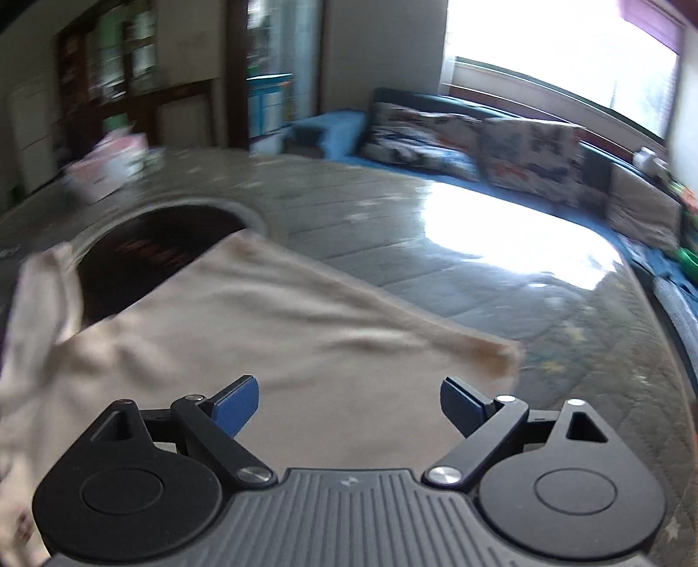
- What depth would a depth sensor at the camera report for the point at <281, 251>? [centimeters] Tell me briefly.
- About 31.0 cm.
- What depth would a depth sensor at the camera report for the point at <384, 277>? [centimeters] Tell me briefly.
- About 28.9 cm.
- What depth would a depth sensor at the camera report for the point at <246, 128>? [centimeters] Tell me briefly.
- About 231.3 cm.
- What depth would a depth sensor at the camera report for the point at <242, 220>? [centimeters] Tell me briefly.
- About 35.5 cm.
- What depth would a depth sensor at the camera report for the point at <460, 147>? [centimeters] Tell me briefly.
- About 156.1 cm.
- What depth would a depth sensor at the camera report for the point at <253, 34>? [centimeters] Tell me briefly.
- About 182.0 cm.
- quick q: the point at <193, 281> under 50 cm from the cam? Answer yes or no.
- Yes.
